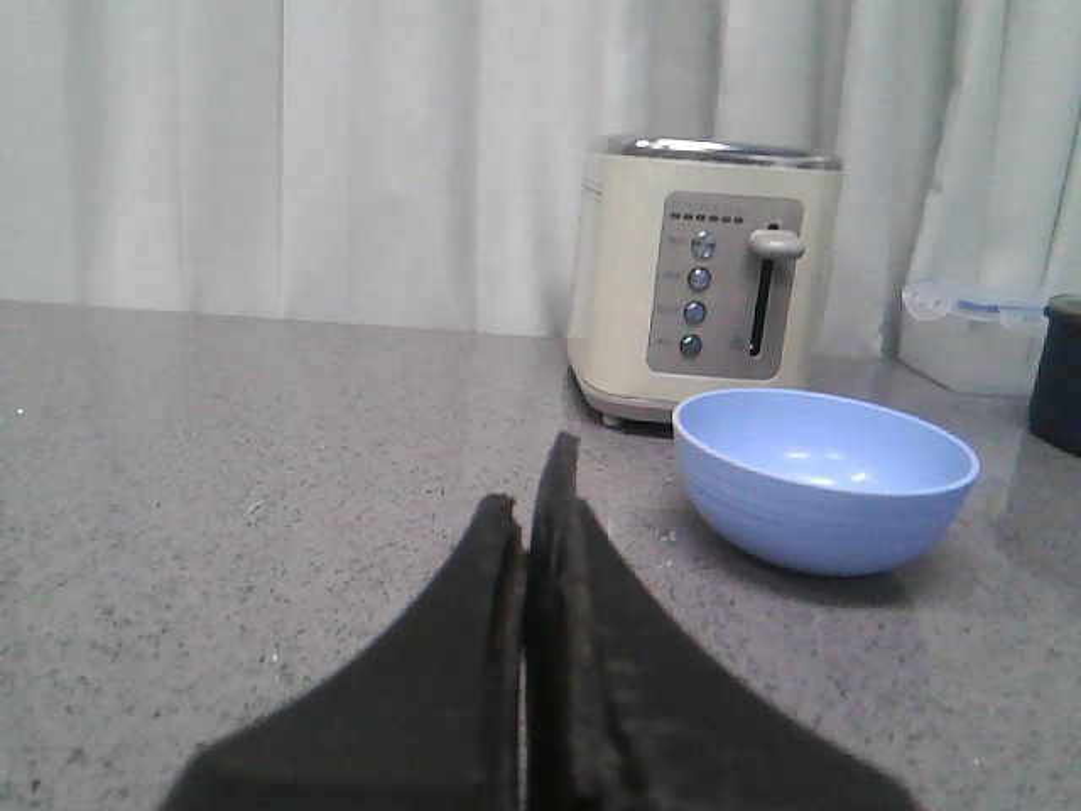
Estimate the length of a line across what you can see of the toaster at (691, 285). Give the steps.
Physical size ~ 16.6 cm
Edges: (574, 274), (825, 298)
Size in pixels = sqrt((825 - 574)**2 + (298 - 274)**2) = 252 px
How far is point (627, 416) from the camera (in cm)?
52.7
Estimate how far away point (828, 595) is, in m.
0.358
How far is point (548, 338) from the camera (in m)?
0.778
